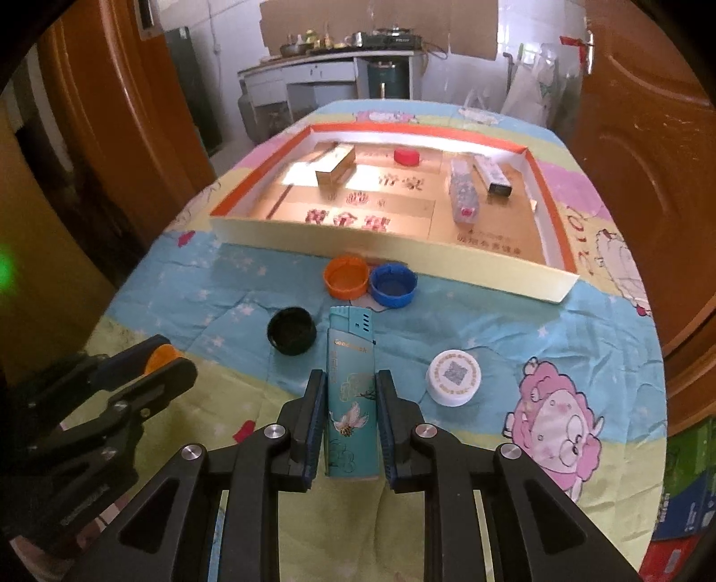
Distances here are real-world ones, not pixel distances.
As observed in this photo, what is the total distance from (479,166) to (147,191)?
390 millimetres

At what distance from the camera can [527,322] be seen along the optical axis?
15.9 centimetres

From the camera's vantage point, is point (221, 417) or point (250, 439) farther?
point (221, 417)

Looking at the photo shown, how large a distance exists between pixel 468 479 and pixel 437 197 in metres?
0.241

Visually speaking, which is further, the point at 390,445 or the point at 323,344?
the point at 323,344

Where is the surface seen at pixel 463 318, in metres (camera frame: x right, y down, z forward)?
(0.071, 0.008, 0.167)

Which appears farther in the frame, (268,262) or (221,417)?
(268,262)

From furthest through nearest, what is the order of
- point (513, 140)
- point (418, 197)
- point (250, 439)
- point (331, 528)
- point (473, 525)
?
point (513, 140), point (418, 197), point (331, 528), point (250, 439), point (473, 525)

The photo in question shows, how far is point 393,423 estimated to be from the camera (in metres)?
0.084

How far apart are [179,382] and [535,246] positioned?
0.277 m

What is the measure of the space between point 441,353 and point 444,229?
0.386 ft

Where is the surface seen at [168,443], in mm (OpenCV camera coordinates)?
(-122, 90, 136)

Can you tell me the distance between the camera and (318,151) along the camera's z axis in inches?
13.00

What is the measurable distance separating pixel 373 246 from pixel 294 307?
6.7cm

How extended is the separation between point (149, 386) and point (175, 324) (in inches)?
3.83

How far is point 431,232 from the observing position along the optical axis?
215 millimetres

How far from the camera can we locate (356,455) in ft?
0.333

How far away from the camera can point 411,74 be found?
1.117 m

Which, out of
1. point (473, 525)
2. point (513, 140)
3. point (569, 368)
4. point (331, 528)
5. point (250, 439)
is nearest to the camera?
point (473, 525)

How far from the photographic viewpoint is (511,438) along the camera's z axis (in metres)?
0.121

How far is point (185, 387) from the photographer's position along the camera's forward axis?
125 millimetres

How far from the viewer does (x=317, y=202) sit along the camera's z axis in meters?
0.251

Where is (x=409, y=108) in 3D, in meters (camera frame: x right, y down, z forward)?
(0.117, -0.410, 0.456)
